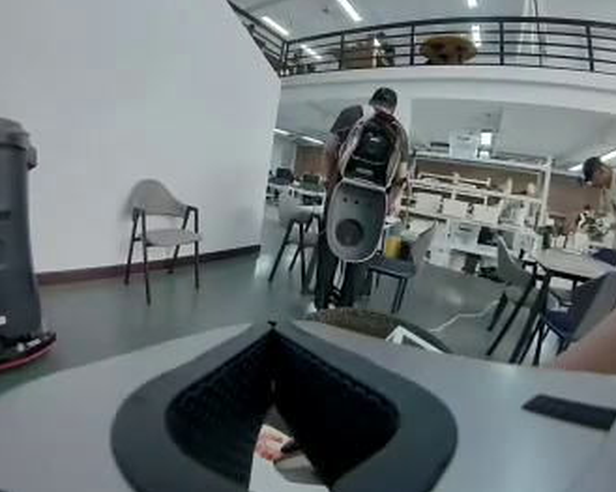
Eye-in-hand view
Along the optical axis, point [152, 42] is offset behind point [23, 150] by 0.7 m.
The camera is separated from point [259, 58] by 2.4 m.
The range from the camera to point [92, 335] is 1.2 m.
